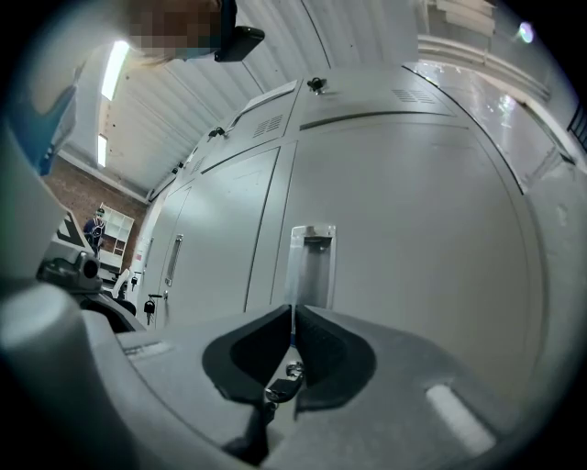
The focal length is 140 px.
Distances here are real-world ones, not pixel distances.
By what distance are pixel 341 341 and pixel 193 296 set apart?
0.21 m

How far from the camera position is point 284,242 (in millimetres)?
138

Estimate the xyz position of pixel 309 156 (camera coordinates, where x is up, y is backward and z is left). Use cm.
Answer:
(10.3, -16.6, -2.0)

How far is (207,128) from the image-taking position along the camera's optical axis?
151.6cm

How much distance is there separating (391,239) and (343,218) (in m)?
0.04

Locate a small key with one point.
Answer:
(285,386)

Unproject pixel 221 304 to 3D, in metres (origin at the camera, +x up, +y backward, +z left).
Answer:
(-0.084, -0.147, 0.088)

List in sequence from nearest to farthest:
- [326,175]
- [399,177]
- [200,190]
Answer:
[399,177]
[326,175]
[200,190]

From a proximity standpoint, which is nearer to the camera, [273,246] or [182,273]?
[273,246]

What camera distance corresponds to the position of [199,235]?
21.4cm

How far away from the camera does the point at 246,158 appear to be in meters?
0.23

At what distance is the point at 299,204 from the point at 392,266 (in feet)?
0.34

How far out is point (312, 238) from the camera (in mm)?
127

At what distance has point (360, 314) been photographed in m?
0.09

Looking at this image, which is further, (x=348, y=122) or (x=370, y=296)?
(x=348, y=122)

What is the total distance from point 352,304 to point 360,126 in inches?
8.46

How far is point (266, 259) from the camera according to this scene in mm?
141

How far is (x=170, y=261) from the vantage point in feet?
0.78
